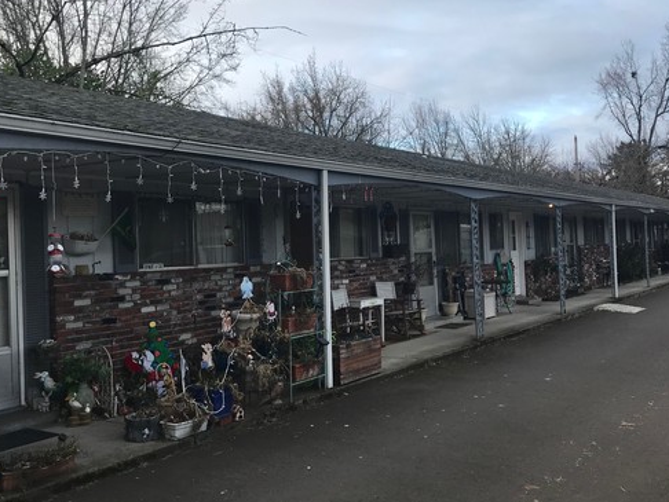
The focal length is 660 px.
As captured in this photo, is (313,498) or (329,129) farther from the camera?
(329,129)

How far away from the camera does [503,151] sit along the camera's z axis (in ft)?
148

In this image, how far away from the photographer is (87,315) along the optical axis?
23.1 feet

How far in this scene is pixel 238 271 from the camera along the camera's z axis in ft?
29.2

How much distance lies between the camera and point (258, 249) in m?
9.33

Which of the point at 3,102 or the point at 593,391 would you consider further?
the point at 593,391

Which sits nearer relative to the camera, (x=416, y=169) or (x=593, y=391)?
(x=593, y=391)

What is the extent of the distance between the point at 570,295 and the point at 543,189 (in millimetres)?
5669

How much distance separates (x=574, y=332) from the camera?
12.3 meters

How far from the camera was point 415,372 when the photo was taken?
9.02m

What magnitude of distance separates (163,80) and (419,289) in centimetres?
1080

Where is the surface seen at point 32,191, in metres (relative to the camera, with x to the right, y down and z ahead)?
(-3.09, -0.61, 6.73)

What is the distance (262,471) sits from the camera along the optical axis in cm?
528

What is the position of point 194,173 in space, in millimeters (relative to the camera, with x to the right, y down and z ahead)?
(-1586, -877, 7439)

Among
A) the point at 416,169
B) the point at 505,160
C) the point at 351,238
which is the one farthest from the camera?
the point at 505,160

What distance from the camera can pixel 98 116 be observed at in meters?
5.82

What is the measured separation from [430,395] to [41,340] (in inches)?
168

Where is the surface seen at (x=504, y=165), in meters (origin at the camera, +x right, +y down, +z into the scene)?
(11.68, -5.87, 44.72)

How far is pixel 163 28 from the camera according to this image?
19.4 meters

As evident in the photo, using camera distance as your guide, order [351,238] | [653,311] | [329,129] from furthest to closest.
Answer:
[329,129]
[653,311]
[351,238]

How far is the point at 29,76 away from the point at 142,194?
1134 centimetres

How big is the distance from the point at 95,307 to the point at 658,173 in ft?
166

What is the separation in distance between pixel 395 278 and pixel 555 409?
582 cm
